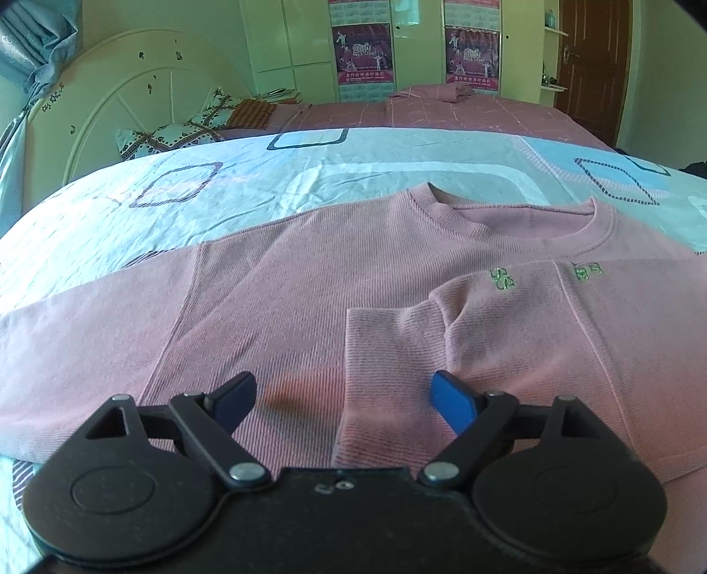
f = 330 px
Query: what depth is the small pink knit sweater at <309, 287> at
In metres, please. Return JSON.
Result: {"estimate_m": 0.201}
Query: How much extra depth does the bed sheet at <221, 203> have over the cuff at <380, 380> in metres? Return JSON.
Result: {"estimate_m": 0.151}
Query: What is the distance between the surface at <248, 307> and the bed sheet at <221, 203>, measured point to point in metres? Return JSON.
Result: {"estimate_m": 0.162}
Query: How far does the white headboard at <124, 110> sit from the surface at <216, 184> in metres? Return JSON.
Result: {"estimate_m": 0.998}
Query: Compared with the white headboard at <124, 110>, is the pink cover at <442, 110> farther from the camera? Return JSON.
Result: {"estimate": true}
